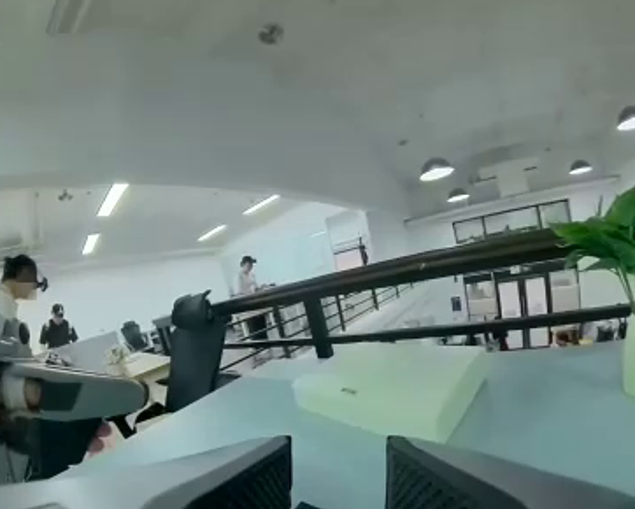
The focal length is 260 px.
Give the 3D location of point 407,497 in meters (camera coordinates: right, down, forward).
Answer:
(0.030, 0.080, 0.062)

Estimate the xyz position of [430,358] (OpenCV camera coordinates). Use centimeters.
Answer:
(21.0, 18.9, 43.7)

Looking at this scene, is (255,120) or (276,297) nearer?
(276,297)

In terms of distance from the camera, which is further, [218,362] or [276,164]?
[276,164]

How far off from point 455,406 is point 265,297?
861 mm

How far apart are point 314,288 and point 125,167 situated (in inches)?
78.76

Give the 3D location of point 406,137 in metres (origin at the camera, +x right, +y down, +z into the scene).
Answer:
(1.458, -2.023, 4.323)

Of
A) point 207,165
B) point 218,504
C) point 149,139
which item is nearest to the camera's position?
point 218,504

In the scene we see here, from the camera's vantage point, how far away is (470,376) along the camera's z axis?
356mm

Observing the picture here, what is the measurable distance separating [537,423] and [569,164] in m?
6.663

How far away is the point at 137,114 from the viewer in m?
1.861

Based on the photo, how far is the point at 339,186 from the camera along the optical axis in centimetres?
414.2

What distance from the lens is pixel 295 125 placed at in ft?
10.436

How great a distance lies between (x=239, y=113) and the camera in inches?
101.99

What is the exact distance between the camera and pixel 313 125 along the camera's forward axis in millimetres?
3401

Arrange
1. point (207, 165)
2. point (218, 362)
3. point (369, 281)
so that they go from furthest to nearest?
1. point (207, 165)
2. point (218, 362)
3. point (369, 281)

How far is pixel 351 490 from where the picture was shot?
235 mm

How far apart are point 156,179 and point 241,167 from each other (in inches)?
35.22

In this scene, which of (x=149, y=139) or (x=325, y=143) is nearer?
(x=149, y=139)

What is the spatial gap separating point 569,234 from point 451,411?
0.294m

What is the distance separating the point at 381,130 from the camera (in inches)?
160.80

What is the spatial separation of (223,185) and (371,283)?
2323 mm

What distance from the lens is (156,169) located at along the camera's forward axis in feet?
6.947
